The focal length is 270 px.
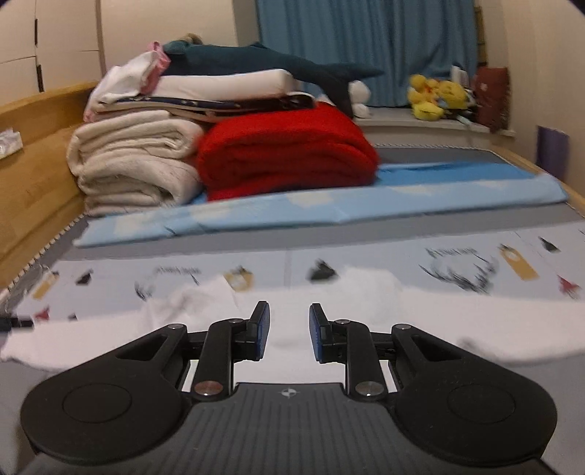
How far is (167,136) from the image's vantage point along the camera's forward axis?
85.2 cm

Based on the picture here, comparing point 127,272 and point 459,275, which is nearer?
point 459,275

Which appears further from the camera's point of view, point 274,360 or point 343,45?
point 343,45

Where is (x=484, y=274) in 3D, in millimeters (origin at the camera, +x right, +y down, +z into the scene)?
(405, 62, 463)

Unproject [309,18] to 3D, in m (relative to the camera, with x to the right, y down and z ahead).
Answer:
(0.145, -1.623, 1.464)

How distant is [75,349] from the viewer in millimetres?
400

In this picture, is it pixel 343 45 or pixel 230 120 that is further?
pixel 343 45

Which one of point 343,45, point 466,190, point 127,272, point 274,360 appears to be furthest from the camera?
point 343,45

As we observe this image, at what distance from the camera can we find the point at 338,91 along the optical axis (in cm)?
89.8

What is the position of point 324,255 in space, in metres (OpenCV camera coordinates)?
(0.077, 0.023, 0.602)

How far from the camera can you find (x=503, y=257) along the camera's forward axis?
0.491 meters

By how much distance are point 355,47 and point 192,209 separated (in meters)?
1.710

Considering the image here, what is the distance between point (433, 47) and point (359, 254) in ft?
6.626

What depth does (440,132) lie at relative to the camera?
1217 mm

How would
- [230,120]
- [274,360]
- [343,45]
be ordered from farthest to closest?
[343,45], [230,120], [274,360]

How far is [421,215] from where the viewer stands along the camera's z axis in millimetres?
688

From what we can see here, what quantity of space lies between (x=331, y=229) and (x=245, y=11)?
58.69 inches

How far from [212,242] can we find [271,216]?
177mm

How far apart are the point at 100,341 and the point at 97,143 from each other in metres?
0.828

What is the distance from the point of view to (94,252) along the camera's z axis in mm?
726

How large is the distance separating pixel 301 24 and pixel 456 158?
56.49 inches

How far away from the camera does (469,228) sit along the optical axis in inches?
23.89

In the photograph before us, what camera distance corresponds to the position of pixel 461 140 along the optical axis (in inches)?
47.92
